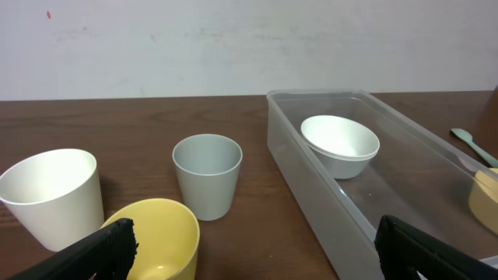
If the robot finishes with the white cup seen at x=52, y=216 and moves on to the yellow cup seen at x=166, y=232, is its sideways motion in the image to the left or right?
Right.
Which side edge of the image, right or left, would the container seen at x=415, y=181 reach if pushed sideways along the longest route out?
Left.
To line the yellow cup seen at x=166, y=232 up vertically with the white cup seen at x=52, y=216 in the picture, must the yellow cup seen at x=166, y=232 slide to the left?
Yes.
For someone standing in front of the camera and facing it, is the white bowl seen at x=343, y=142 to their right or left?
Left.
